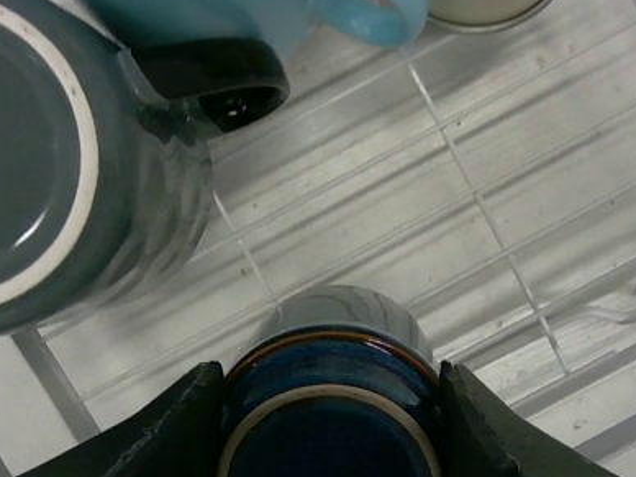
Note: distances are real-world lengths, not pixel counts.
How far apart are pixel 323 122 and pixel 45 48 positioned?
0.147m

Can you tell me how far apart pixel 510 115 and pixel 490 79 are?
0.018 metres

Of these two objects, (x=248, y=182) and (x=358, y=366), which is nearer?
(x=358, y=366)

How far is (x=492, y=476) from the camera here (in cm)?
9.0

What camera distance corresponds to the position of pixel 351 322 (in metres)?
0.146

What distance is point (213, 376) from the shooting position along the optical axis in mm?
138

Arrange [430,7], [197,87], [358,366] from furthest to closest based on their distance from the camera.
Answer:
[430,7], [197,87], [358,366]

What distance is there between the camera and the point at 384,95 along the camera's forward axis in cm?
27.9

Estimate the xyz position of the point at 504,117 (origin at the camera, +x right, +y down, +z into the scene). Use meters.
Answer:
(0.081, -0.052, 0.277)

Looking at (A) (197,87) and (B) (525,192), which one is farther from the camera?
(B) (525,192)

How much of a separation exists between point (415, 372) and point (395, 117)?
0.162m

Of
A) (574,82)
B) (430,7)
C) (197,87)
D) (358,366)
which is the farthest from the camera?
(574,82)

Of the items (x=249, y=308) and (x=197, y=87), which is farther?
(x=249, y=308)

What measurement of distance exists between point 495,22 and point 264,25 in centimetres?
8.7

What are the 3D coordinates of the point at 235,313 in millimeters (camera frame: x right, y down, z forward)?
(-36, 33, 281)

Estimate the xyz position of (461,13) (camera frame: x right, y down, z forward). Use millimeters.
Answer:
(48, -75, 218)

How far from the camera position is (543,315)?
0.910ft

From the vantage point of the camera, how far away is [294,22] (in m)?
0.203

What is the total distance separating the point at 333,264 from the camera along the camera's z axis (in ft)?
0.915

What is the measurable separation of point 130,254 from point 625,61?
0.744ft

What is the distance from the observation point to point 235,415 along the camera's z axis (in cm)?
13.4

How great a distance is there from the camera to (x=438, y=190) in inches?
10.96
